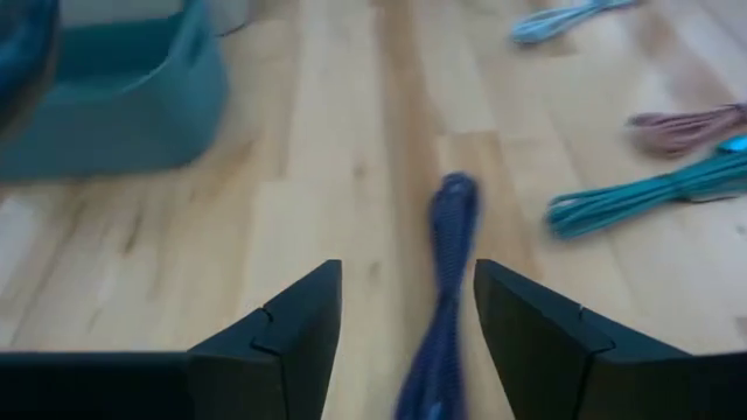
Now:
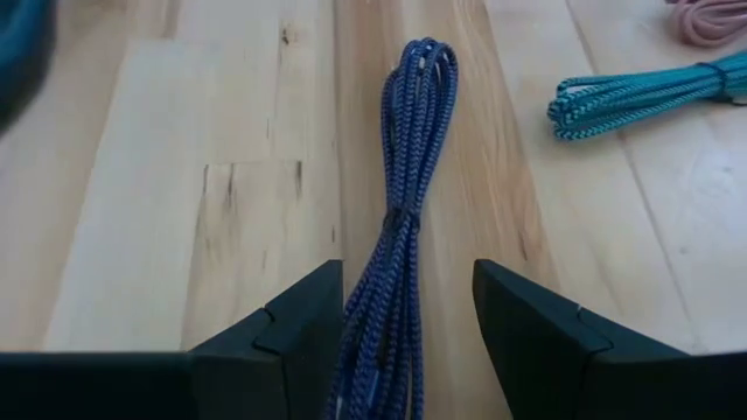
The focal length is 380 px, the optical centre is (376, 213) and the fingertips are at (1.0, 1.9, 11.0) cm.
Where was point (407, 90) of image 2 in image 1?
[446, 211]
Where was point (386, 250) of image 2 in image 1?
[437, 327]
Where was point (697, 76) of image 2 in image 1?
[658, 186]
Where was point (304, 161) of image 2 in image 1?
[377, 261]
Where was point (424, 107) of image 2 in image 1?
[458, 222]
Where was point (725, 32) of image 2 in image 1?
[683, 147]
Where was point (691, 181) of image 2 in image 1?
[659, 262]
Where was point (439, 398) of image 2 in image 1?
out of view
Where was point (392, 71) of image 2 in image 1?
[434, 195]
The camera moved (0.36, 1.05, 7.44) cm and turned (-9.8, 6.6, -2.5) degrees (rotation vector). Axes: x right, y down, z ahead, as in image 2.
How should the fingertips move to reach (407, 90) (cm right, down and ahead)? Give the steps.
Same point in image 1: (446, 211)
Lens distortion: small
Corrected for the turn = (446, 211) rotated by (9.8, -6.6, 2.5) degrees = (404, 148)
Shift in y = 148 - 90 = 58 px
Pixels from centre = 148 - 213 = -65 px
Depth = (focal length * move down - pixels from centre * move ahead) / shift = (380 * 1.05 - (-65) * 7.44) / 58 = (399 - (-483.6)) / 58 = 882.6 / 58 = 15.2 cm
Right of the camera = (x - centre x) * depth / focal length = (407 - 376) * 15.2 / 380 = 1.2 cm
Down from the camera = (y - centre y) * depth / focal length = (90 - 213) * 15.2 / 380 = -4.9 cm
From the fingertips = (right, down, depth) - fingertips = (1.2, -4.9, 15.2) - (1.0, 1.9, 11.0) = (0.2, -6.8, 4.2) cm
Between the fingers? no
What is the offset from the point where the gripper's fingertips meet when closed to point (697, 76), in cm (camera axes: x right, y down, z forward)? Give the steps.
Same point in image 1: (658, 186)
Lens distortion: small
Corrected for the turn = (658, 186) rotated by (9.8, -6.6, 2.5) degrees = (603, 135)
Shift in x = 603 - 697 = -94 px
Pixels from centre = 603 - 376 = 227 px
Depth = (focal length * move right - pixels from centre * move ahead) / shift = (380 * 0.36 - 227 * 7.44) / (-94) = (136.8 - 1688.88) / (-94) = -1552.08 / (-94) = 16.5 cm
Right of the camera ~ 14.2 cm
Down from the camera ~ -6.1 cm
From the fingertips = (right, down, depth) - fingertips = (14.2, -6.1, 16.5) - (1.0, 1.9, 11.0) = (13.2, -8.0, 5.5) cm
Between the fingers? no
